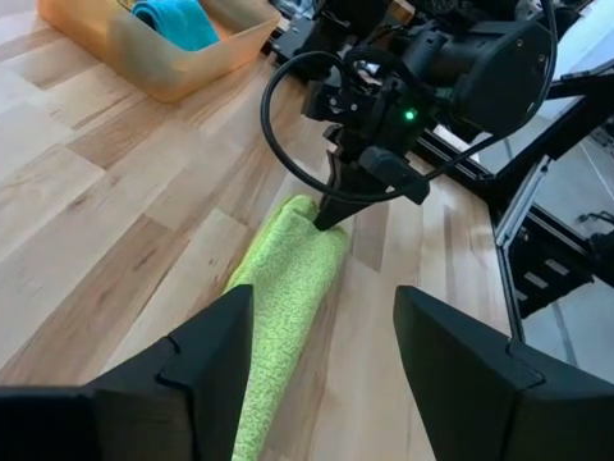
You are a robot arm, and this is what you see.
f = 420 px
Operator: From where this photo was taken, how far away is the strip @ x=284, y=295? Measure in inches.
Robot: about 12.9 in
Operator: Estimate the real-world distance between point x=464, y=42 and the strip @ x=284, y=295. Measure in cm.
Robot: about 23.7 cm
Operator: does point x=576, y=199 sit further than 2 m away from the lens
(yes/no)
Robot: yes
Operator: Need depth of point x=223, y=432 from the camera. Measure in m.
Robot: about 0.076 m
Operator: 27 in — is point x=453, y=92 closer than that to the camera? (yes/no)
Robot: yes
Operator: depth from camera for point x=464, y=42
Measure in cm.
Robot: about 31.7 cm
